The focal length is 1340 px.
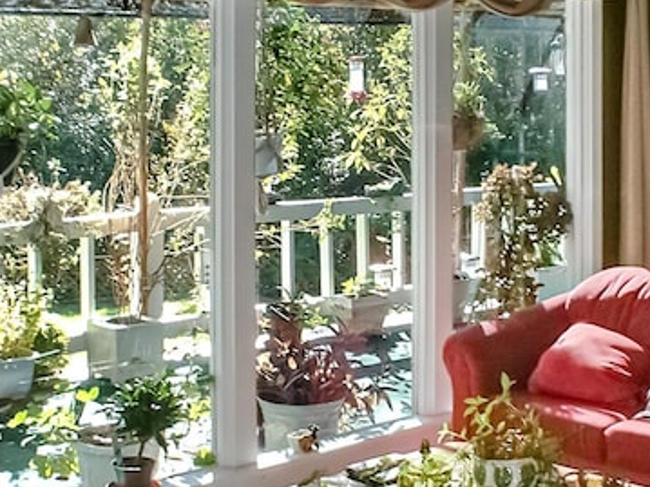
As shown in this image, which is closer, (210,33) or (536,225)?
(210,33)

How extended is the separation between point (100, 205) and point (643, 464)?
2.12 metres

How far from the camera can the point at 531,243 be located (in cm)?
612

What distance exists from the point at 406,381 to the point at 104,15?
6.91 feet

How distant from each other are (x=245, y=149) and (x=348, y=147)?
65 centimetres

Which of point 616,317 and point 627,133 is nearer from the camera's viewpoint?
point 616,317

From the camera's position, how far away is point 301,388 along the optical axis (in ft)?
17.6

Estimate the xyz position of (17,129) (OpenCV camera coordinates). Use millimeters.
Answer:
(-1031, -381, 4522)

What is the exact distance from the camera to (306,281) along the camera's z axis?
5.45 m

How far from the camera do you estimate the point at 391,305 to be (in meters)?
5.78

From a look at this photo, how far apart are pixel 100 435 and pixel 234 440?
546 mm

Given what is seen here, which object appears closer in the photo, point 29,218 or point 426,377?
point 29,218

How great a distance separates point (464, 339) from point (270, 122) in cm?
113

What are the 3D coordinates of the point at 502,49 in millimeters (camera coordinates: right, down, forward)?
(799, -870, 6048)

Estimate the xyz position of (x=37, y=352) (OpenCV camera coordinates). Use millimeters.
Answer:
(-999, 377, 4642)

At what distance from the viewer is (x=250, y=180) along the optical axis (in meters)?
5.10

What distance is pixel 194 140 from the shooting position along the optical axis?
5.05 metres

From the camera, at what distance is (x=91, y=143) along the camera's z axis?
188 inches

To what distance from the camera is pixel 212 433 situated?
5.15m

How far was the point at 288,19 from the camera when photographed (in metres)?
5.26

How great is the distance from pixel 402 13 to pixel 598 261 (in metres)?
1.59
